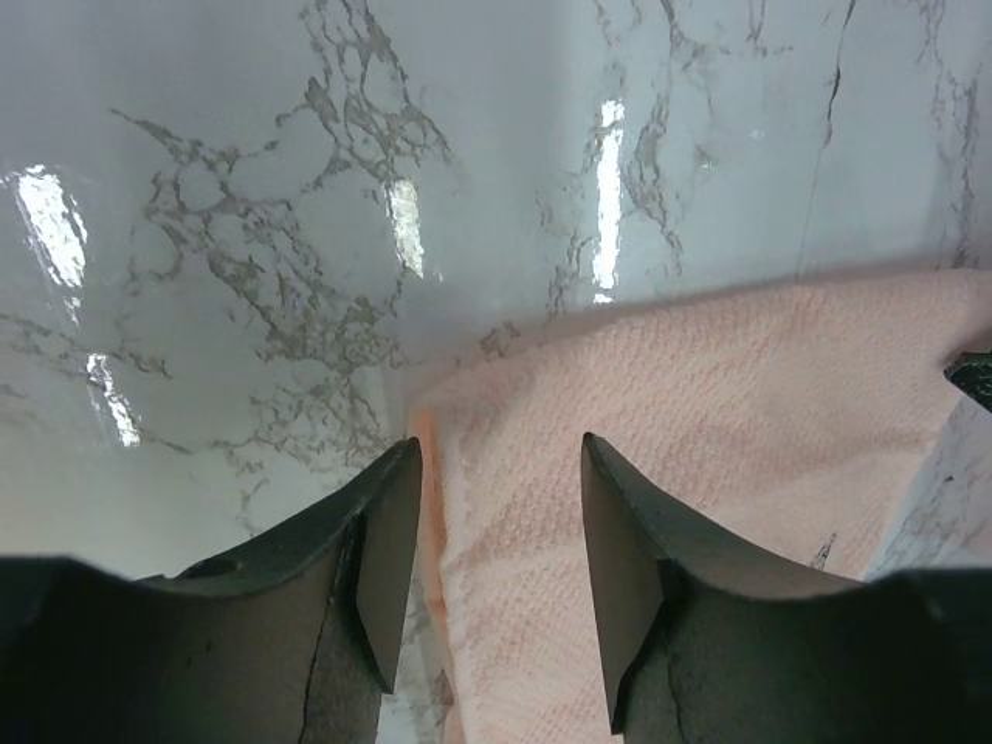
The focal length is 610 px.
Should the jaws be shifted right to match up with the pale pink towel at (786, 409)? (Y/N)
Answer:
Y
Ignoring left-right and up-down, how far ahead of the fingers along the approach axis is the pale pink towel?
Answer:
0.059 m
